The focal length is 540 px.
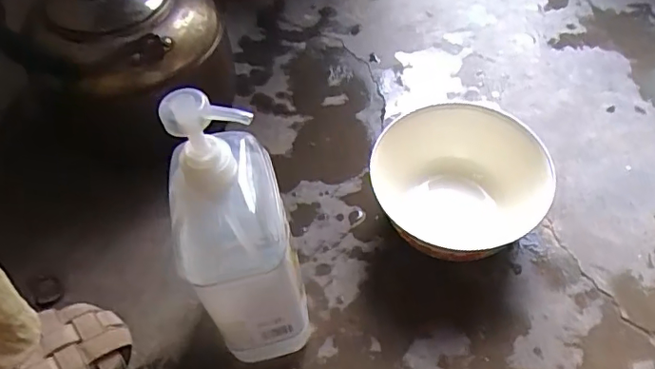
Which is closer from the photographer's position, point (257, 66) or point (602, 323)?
point (602, 323)

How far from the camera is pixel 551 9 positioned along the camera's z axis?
79.4cm

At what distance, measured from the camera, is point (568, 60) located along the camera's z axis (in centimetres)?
73.1

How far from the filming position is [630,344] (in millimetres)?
499

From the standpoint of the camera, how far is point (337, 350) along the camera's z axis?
51.7cm

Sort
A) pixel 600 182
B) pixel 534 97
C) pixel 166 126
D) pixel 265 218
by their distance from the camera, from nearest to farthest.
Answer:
pixel 166 126
pixel 265 218
pixel 600 182
pixel 534 97

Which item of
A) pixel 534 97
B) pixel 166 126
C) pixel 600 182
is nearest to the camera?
pixel 166 126

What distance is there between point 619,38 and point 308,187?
0.508m

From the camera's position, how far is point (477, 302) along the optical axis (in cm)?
53.3

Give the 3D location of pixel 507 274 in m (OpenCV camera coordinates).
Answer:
(0.188, 0.094, 0.549)

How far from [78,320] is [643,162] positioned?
629 millimetres

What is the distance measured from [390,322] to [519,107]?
1.115ft

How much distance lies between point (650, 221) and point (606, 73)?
0.788 feet

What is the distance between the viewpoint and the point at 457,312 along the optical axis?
530mm

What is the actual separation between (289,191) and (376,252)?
129 millimetres

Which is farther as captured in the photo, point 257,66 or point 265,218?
point 257,66

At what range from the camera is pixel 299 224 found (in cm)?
60.0

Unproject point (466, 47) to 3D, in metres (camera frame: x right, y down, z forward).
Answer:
(0.194, -0.192, 0.743)

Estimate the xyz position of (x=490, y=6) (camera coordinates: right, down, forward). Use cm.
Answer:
(24.0, -26.3, 78.2)

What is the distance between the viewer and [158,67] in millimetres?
553

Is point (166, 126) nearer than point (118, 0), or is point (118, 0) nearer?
point (166, 126)

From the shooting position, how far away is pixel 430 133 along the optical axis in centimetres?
59.0

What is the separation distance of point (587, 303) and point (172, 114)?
1.446 feet
